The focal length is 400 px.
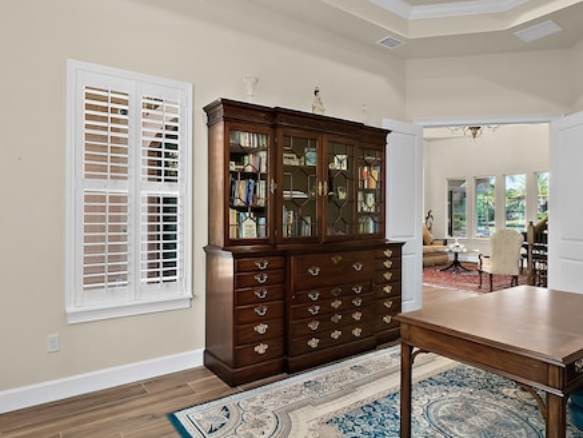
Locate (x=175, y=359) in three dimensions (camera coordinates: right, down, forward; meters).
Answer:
(-0.96, 1.16, 3.21)

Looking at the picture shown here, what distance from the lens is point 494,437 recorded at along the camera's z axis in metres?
2.32

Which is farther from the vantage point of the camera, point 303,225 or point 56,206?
point 303,225

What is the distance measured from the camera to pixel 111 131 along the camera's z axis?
2916mm

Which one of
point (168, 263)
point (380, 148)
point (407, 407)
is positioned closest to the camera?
point (407, 407)

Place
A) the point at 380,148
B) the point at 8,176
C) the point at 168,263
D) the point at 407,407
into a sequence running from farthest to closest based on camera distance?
the point at 380,148, the point at 168,263, the point at 8,176, the point at 407,407

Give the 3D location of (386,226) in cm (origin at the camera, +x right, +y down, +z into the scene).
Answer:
(105, 9, 450)

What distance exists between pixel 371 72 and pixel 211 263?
294 centimetres

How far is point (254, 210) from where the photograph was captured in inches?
132

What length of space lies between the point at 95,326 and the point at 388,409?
2.15 meters

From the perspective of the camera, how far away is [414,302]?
4.88 m

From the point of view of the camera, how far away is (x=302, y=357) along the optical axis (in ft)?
10.8

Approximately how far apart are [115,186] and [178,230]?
60cm

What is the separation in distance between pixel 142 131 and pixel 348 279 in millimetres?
2171

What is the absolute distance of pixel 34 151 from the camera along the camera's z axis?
263 cm

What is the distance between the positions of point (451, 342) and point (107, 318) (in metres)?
2.35

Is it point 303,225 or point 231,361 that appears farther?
point 303,225

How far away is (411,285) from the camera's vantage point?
4.87 m

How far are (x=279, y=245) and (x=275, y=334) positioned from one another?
73 cm

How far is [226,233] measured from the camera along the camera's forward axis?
3149 mm

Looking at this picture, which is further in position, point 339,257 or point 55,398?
point 339,257

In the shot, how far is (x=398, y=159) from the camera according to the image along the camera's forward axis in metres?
4.74

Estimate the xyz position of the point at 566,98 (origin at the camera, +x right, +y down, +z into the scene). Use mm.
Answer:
(3048, -1338, 4626)
